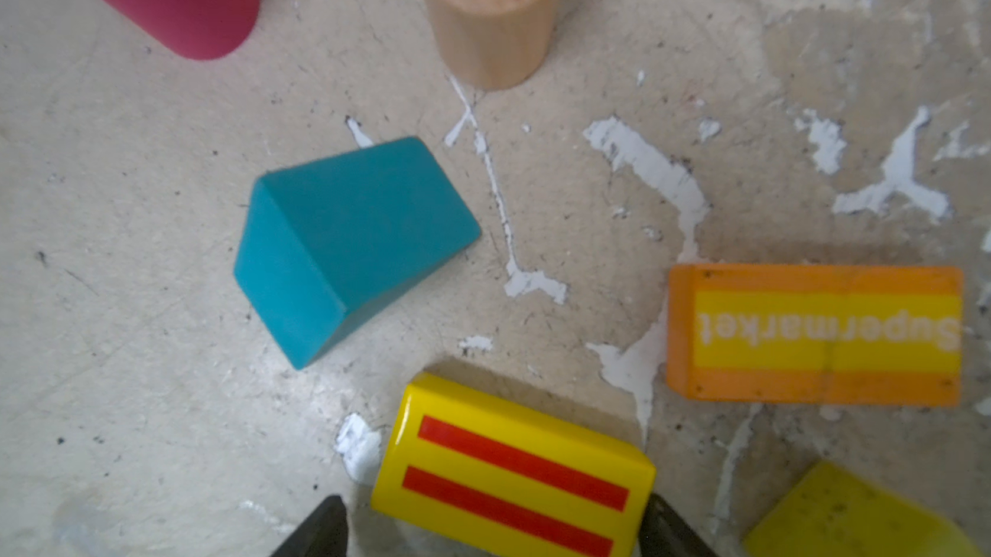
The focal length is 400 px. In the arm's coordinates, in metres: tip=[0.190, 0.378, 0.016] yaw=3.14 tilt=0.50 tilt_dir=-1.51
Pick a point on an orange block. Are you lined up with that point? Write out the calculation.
Orange block: at (815, 334)
Spot straight below the gripper: (485, 519)
Error right in the picture ~ 0.072 m
Error up in the picture ~ 0.041 m
Picture right, in the arm's axes = (cos(yaw), sin(yaw)) = (cos(3.14), sin(3.14)) = (-1.000, 0.002)
Picture up, in the arm's axes = (-sin(yaw), cos(yaw)) = (-0.002, -1.000)
Move = error right * picture right + error up * picture up = 0.072 * (-1.000, 0.002) + 0.041 * (-0.002, -1.000) = (-0.072, -0.041) m
Goal = tip + move = (0.190, 0.378) + (-0.072, -0.041) = (0.118, 0.337) m
Length of the move = sqrt((-0.072)**2 + (-0.041)**2) = 0.083 m
Lined up (within 0.02 m)? 0.083 >= 0.02, so no
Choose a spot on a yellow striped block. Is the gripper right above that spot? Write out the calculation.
Yellow striped block: at (513, 488)
Spot straight below the gripper: (485, 519)
Error right in the picture ~ 0.006 m
Error up in the picture ~ 0.009 m
Picture right, in the arm's axes = (cos(yaw), sin(yaw)) = (cos(3.14), sin(3.14)) = (-1.000, 0.002)
Picture up, in the arm's axes = (-sin(yaw), cos(yaw)) = (-0.002, -1.000)
Move = error right * picture right + error up * picture up = 0.006 * (-1.000, 0.002) + 0.009 * (-0.002, -1.000) = (-0.006, -0.009) m
Goal = tip + move = (0.190, 0.378) + (-0.006, -0.009) = (0.184, 0.369) m
Length of the move = sqrt((-0.006)**2 + (-0.009)**2) = 0.011 m
Lined up (within 0.02 m)? 0.011 < 0.02, so yes
